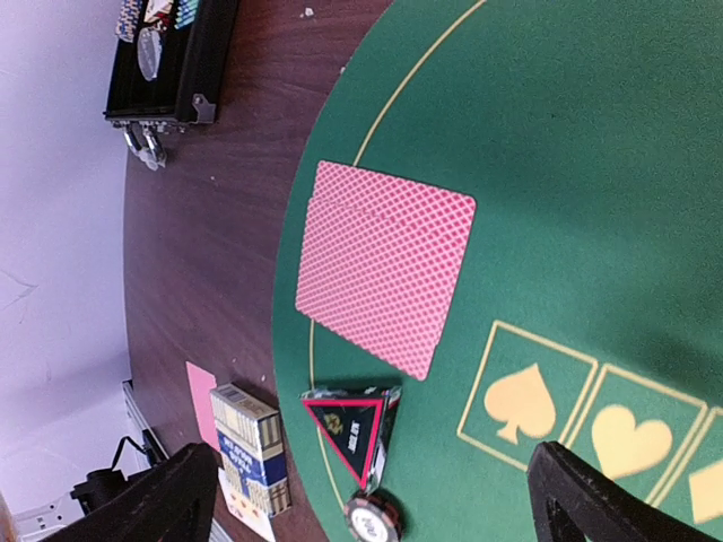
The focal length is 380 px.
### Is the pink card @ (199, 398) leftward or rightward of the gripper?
Left, that's it.

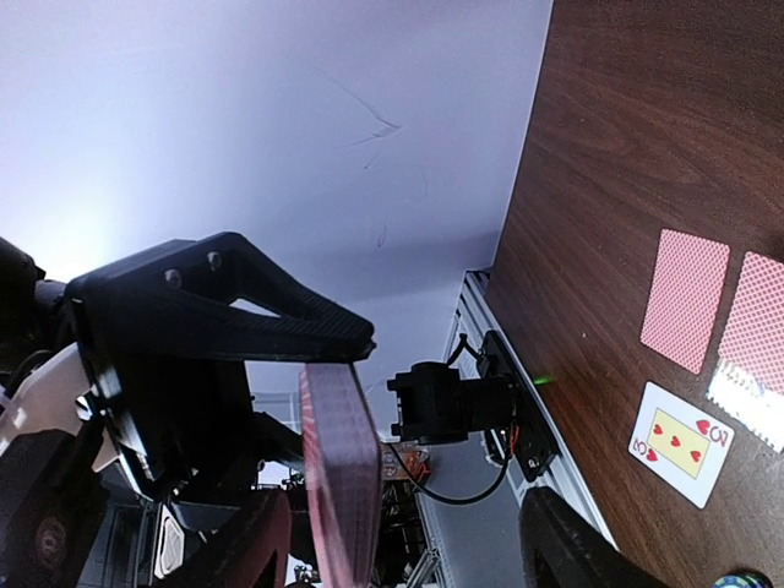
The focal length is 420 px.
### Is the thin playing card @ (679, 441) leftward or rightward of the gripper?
Right, that's it.

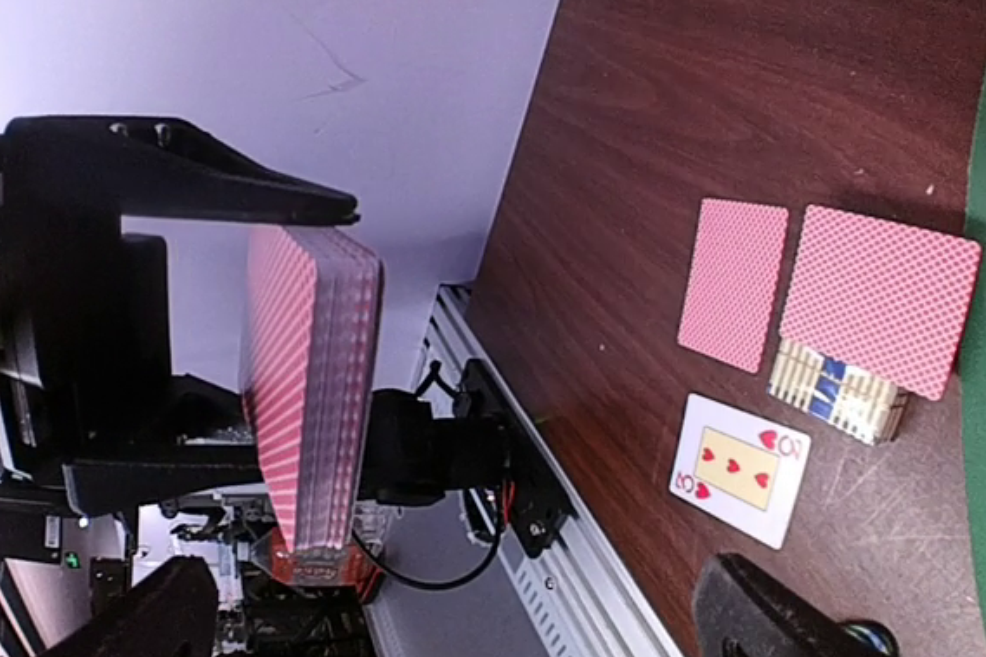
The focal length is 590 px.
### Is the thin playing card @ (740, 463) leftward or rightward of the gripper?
Right, that's it.

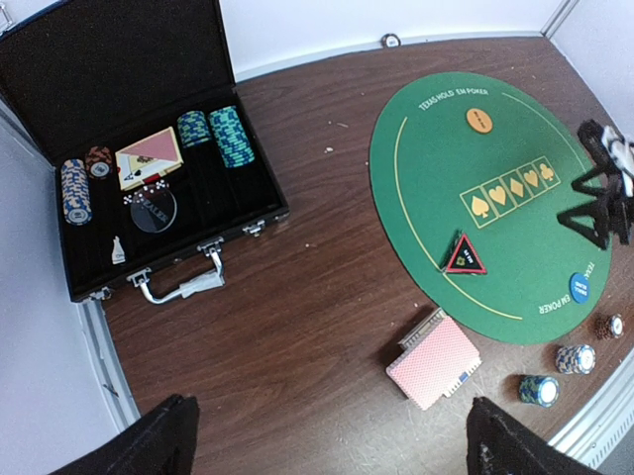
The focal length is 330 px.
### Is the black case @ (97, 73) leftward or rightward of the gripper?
Left, that's it.

